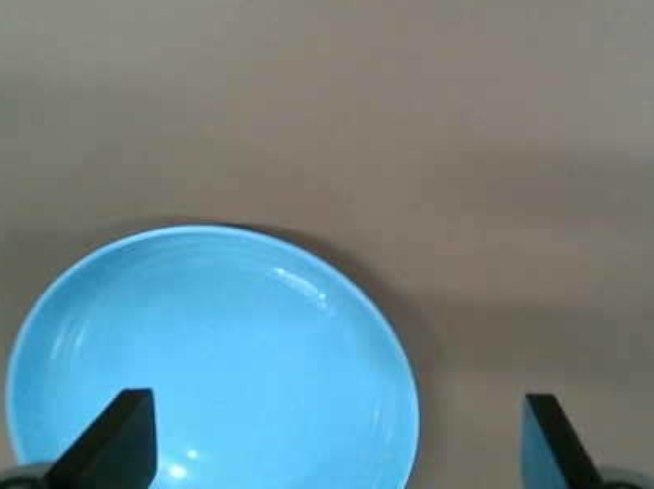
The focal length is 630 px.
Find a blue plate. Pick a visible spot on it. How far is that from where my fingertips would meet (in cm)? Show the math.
Where the fingertips would meet: pixel (344, 408), depth ≈ 16.4 cm
Blue plate: pixel (275, 371), depth ≈ 31.9 cm
Forward = object depth − fingertip depth = 31.9 − 16.4 = 15.5 cm
Right of the fingertips ≈ -4.5 cm
Down from the fingertips ≈ 3.8 cm
Straight-line distance = √(forward² + right² + down²) = √(15.5² + (-4.5)² + 3.8²) = 16.6 cm
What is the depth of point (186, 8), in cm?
28.3
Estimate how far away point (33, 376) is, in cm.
30.6
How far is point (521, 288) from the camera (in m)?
0.313
